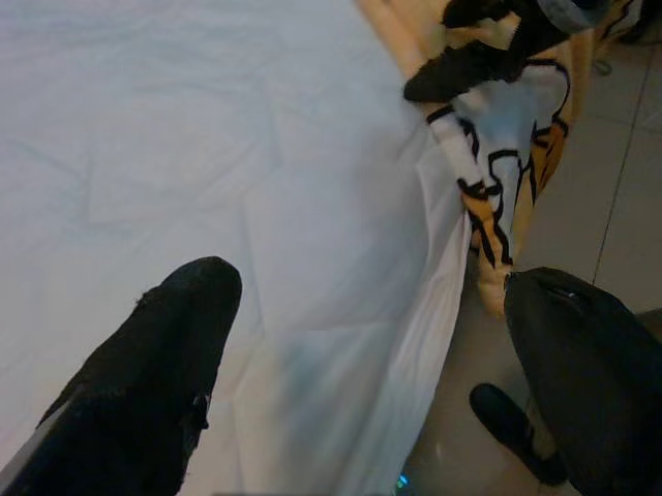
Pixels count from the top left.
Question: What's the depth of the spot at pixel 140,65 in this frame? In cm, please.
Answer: 32.2 centimetres

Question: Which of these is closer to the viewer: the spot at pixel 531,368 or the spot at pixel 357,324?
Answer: the spot at pixel 531,368

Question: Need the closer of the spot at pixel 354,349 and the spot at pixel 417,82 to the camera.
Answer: the spot at pixel 354,349

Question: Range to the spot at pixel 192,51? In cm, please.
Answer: 32.6 centimetres

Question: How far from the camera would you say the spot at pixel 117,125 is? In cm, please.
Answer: 29.2 centimetres

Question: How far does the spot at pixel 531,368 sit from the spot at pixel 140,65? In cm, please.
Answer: 34.7 centimetres

